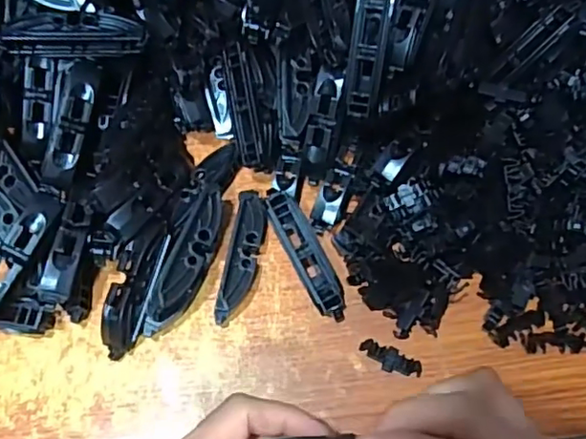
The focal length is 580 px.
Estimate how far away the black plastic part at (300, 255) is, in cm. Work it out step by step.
Endpoints: (272, 189), (341, 320)
True size: about 8.8 cm
Size in pixels = sqrt((341 - 272)^2 + (320 - 189)^2) = 148 px
Distance from the camera = focal length * true size / size in pixels = 580 * 8.8 / 148 = 34.5 cm
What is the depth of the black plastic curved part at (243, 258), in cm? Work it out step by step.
Endpoints: (253, 190), (224, 325)
True size: about 8.2 cm
Size in pixels = sqrt((253 - 224)^2 + (325 - 190)^2) = 138 px
Distance from the camera = focal length * true size / size in pixels = 580 * 8.2 / 138 = 34.5 cm
